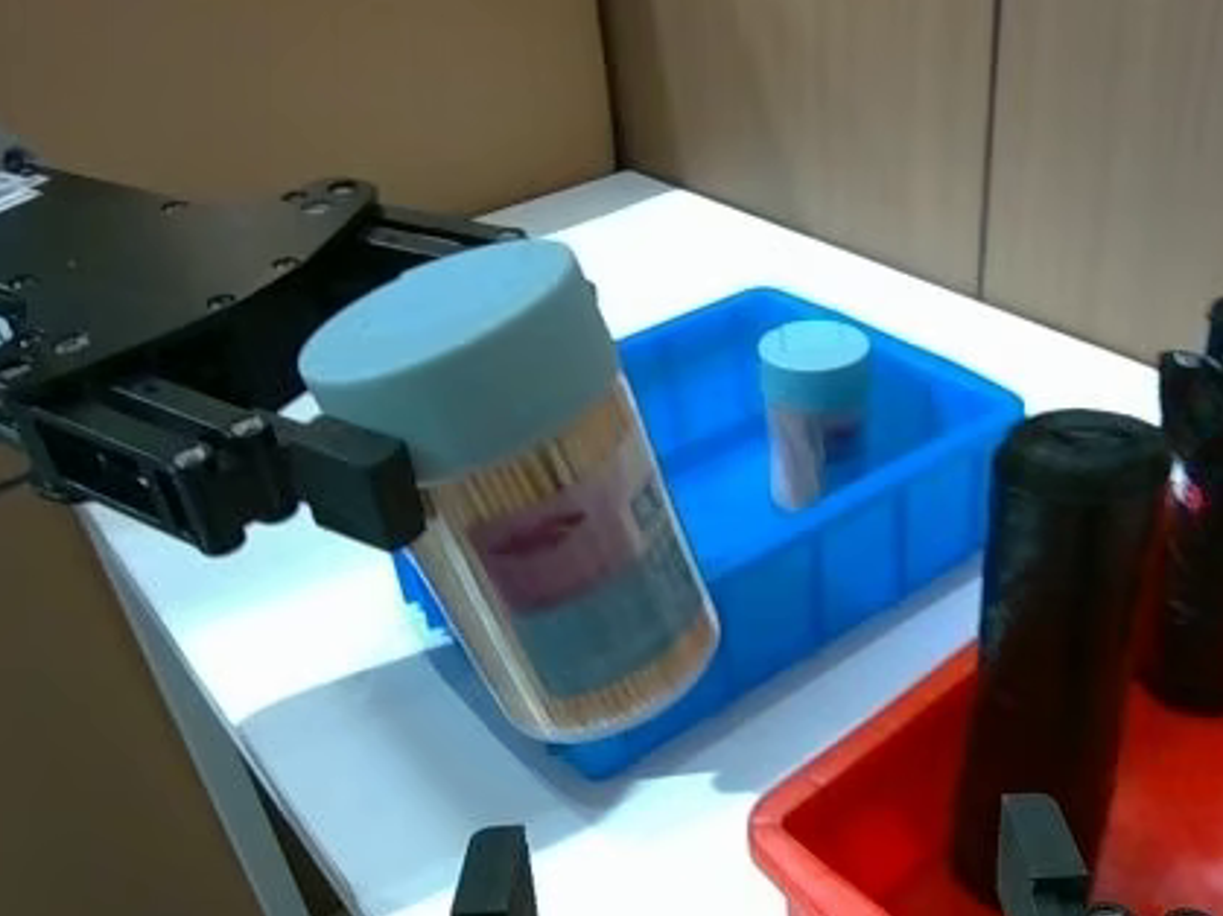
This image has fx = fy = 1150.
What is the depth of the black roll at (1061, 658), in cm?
29.7
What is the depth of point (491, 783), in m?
0.418
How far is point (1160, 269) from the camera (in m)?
0.626
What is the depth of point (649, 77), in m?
0.905
